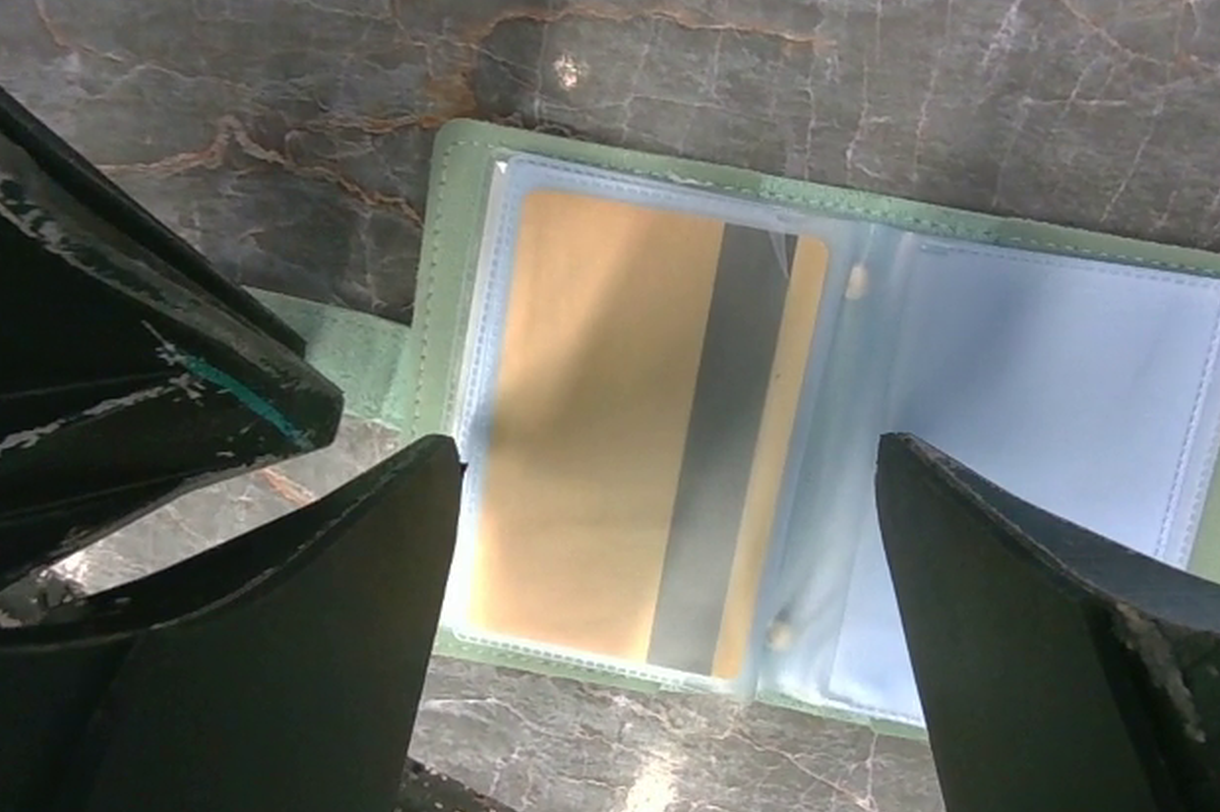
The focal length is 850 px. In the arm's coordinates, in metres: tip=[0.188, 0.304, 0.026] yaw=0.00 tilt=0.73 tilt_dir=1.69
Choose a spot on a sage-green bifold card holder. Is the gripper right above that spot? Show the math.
Sage-green bifold card holder: at (693, 321)
Going straight down, the gripper lands at: (677, 431)
Gap right in the image: about 0.003 m
Gap up in the image: about 0.021 m
Image right, in the arm's axes = (cos(yaw), sin(yaw)) = (cos(0.00), sin(0.00)) = (1.000, 0.000)
Image up, in the arm's axes = (-sin(yaw), cos(yaw)) = (0.000, 1.000)
Move = gap right * image right + gap up * image up = 0.003 * (1.000, 0.000) + 0.021 * (0.000, 1.000) = (0.003, 0.021) m
New position = tip + move = (0.188, 0.304) + (0.003, 0.021) = (0.191, 0.325) m
Distance to move = sqrt(0.003^2 + 0.021^2) = 0.021 m
Lined up (within 0.02 m)? 0.021 >= 0.02, so no
